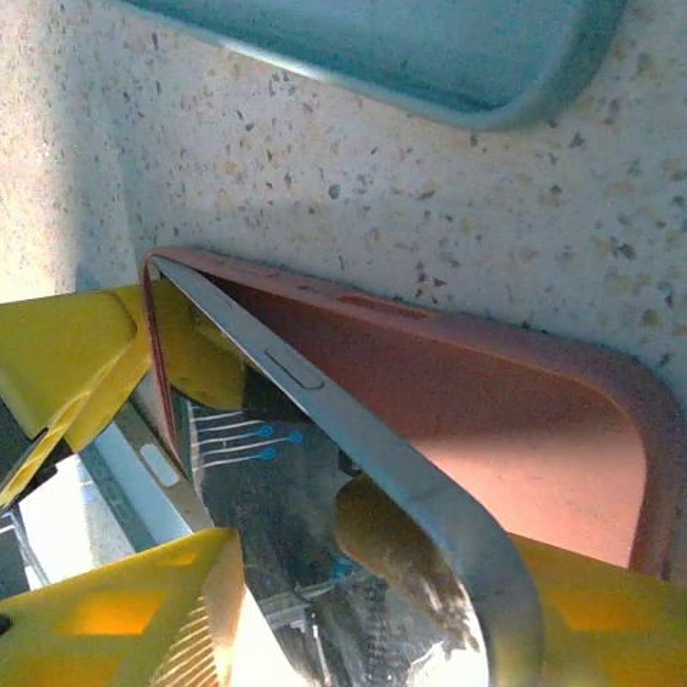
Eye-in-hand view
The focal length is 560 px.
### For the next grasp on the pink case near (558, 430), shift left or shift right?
right

